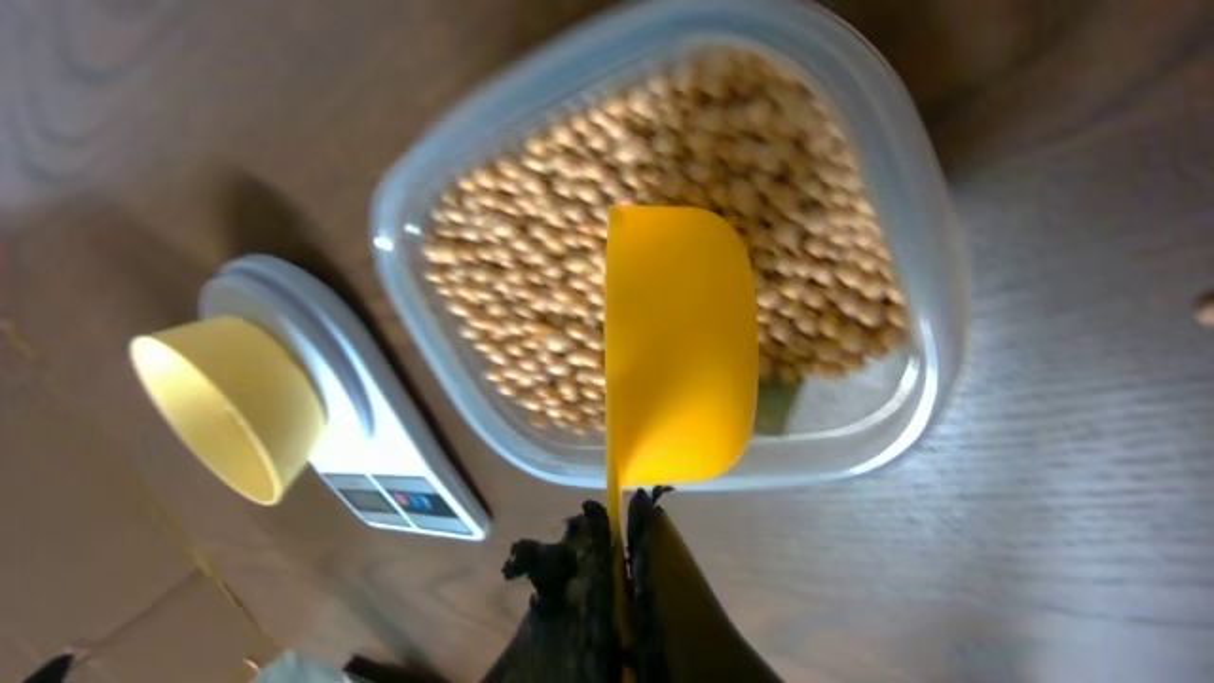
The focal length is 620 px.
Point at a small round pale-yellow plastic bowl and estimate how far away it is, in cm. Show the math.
Position in the image: (224, 380)
Edges: (168, 330), (303, 465)
Size in the image = sqrt((303 - 168)^2 + (465 - 330)^2) = 191 px
True size: about 10.0 cm
Depth = focal length * true size / size in the image = 620 * 10.0 / 191 = 32.5 cm
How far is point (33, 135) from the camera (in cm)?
48.5
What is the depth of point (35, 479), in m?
0.866
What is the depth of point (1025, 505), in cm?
20.6
